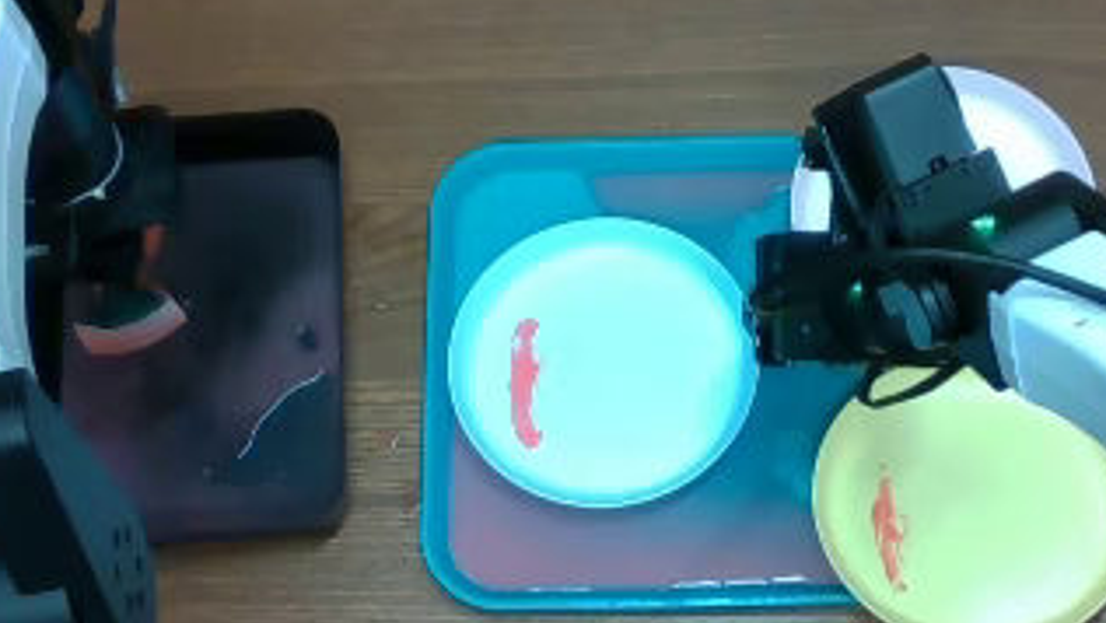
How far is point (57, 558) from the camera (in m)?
0.52
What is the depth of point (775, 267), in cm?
81.6
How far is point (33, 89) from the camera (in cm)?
61.2
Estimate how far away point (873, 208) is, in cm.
71.5
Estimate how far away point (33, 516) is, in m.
0.51
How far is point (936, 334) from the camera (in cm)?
64.4
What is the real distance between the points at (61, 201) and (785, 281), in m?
0.34
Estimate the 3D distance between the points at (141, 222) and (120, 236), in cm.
2.6
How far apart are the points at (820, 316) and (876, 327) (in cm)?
4.4
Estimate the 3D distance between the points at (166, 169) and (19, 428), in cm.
31.3
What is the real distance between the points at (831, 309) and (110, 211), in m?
0.35
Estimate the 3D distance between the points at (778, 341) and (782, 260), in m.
0.04
